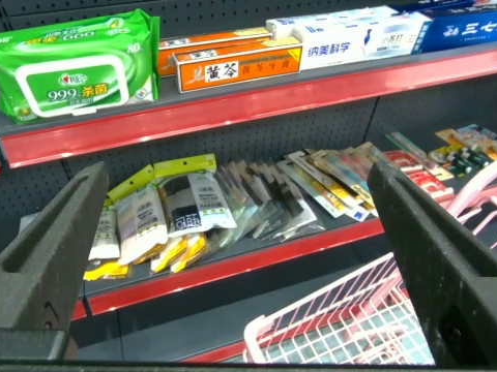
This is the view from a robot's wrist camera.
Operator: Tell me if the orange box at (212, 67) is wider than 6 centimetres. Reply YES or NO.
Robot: NO
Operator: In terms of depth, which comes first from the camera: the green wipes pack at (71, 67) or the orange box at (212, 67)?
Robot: the green wipes pack
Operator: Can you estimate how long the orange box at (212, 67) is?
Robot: 17.6 centimetres
